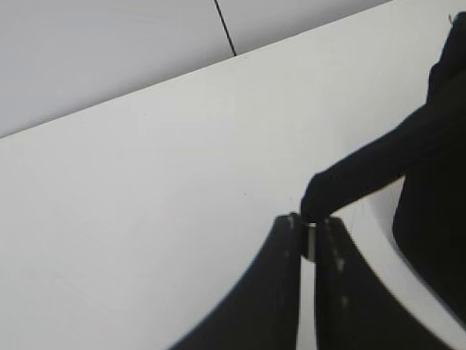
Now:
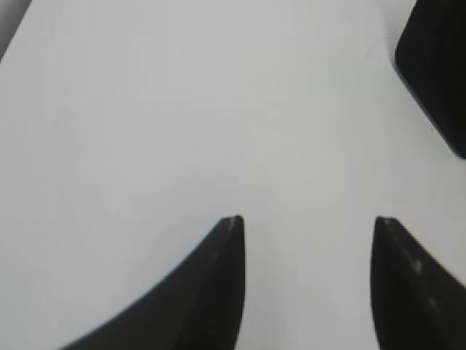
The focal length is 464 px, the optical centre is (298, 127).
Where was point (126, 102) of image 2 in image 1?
out of view
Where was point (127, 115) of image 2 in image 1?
out of view
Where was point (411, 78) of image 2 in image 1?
[447, 286]
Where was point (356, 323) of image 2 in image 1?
out of view
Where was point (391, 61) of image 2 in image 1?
[397, 244]
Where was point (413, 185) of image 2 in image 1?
out of view
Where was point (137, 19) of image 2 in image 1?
out of view
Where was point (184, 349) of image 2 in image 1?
on the gripper
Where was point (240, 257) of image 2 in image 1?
on the gripper
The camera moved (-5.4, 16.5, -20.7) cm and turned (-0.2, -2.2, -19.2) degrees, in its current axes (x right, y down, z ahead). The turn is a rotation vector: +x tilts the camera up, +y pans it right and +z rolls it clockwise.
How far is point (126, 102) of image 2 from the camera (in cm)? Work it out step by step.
In image 1: out of view, so can't triangulate
Depth by eye: about 45.6 cm
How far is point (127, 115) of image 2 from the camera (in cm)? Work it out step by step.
In image 1: out of view, so can't triangulate
Depth by eye: about 44.5 cm
